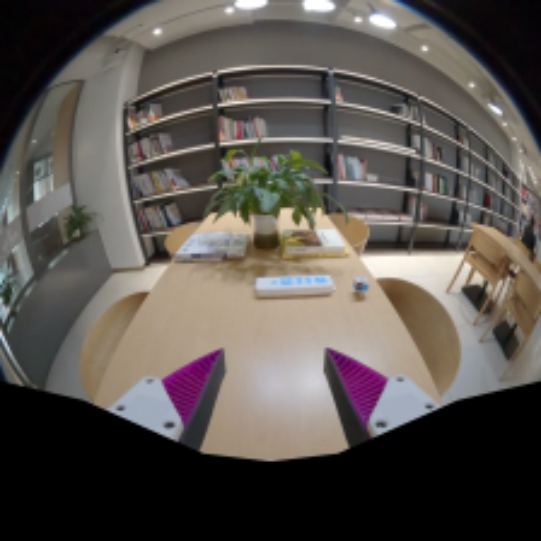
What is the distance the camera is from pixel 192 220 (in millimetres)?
2313

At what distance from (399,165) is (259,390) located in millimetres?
2671

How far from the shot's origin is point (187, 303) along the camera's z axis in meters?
0.523

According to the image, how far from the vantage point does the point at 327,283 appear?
0.521m

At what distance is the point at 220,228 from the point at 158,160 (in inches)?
67.36

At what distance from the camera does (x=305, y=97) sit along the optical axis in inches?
63.42

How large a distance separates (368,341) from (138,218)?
2.515 meters

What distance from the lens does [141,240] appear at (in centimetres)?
214.6

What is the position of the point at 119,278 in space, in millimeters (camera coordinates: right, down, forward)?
(-1871, 112, 2113)

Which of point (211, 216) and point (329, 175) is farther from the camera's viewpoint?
point (329, 175)

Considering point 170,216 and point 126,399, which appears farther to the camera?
point 170,216

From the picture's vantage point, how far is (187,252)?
2.340ft

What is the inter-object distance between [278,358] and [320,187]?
7.020ft

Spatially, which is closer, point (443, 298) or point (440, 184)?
point (443, 298)

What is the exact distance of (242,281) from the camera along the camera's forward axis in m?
0.601

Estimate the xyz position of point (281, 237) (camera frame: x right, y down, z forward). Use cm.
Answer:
(4.0, -12.2, 80.3)

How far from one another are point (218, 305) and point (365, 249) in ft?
6.916

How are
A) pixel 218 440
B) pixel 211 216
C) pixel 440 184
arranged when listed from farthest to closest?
1. pixel 440 184
2. pixel 211 216
3. pixel 218 440

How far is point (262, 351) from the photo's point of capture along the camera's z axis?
39.0cm

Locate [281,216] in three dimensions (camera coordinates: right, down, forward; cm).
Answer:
(5.5, -28.7, 110.7)

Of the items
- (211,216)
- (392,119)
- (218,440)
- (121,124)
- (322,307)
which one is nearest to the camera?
(218,440)

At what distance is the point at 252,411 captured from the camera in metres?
0.281

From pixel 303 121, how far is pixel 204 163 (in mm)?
1131
